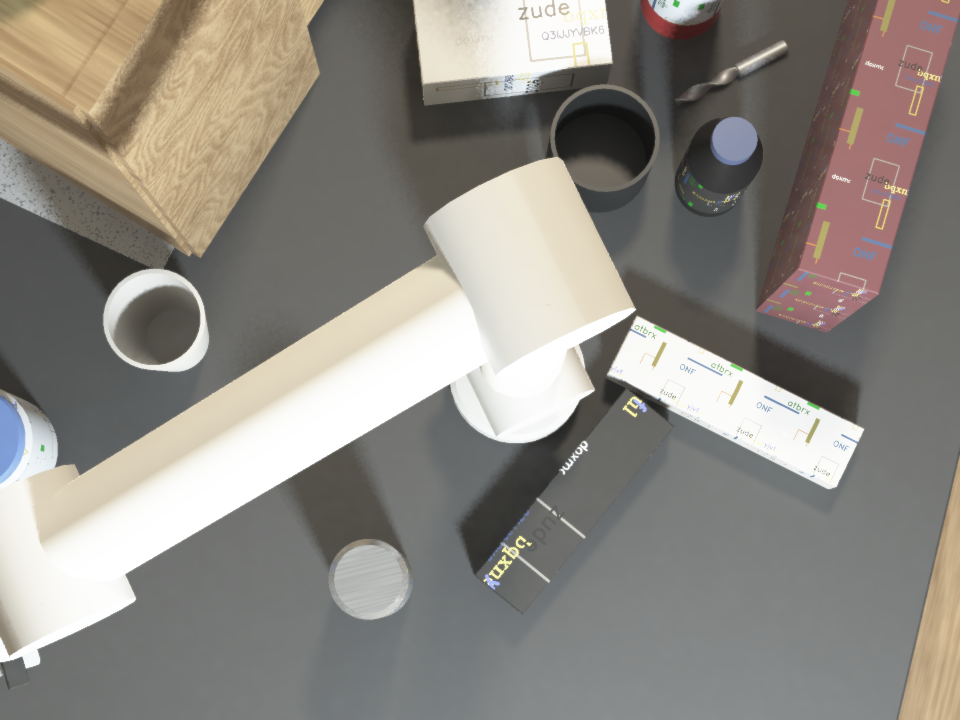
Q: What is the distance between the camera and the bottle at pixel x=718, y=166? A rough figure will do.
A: about 1.4 m
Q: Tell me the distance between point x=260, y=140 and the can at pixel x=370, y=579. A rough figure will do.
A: about 0.3 m
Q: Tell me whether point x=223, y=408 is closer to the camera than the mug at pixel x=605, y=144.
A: yes
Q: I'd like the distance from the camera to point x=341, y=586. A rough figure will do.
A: about 1.4 m
